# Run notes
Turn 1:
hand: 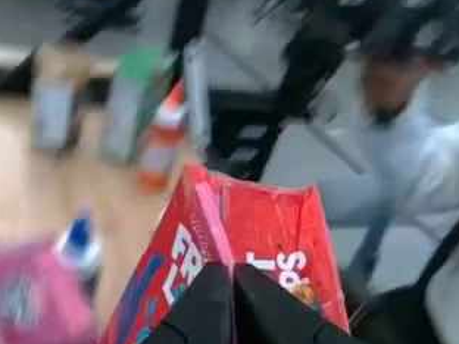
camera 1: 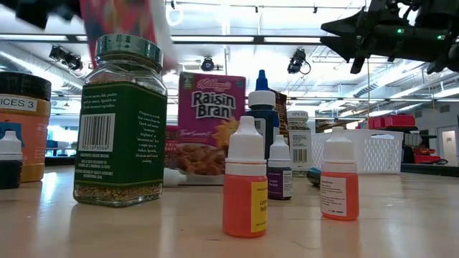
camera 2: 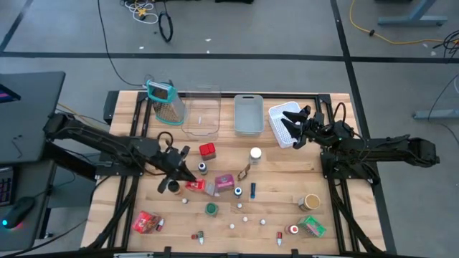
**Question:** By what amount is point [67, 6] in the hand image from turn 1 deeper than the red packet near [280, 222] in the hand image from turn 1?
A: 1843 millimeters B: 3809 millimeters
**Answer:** B

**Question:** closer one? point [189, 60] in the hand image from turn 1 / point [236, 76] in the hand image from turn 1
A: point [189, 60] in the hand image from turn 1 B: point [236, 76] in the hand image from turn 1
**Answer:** A

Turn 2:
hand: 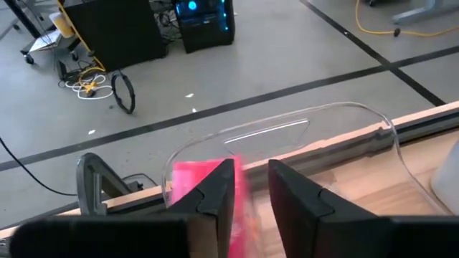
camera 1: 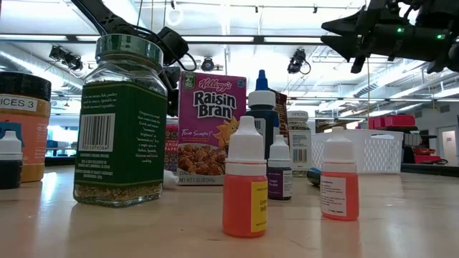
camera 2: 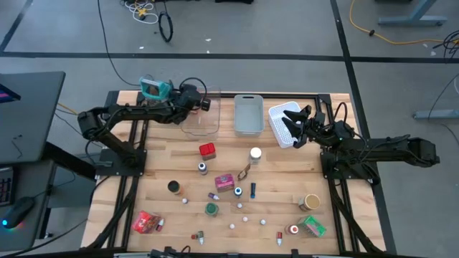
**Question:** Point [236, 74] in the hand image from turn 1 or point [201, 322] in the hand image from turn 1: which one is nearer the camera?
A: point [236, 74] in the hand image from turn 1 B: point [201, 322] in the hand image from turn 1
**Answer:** B

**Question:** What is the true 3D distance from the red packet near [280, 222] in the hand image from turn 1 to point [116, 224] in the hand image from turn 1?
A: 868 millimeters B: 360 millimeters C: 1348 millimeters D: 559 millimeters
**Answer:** B

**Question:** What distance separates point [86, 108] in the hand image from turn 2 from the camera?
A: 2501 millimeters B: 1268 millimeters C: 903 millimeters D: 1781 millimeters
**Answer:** D

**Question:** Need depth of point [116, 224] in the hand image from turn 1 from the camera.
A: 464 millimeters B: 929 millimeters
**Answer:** A

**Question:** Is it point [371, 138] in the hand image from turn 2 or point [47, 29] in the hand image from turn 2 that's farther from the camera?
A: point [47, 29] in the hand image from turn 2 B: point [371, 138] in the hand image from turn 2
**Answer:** A

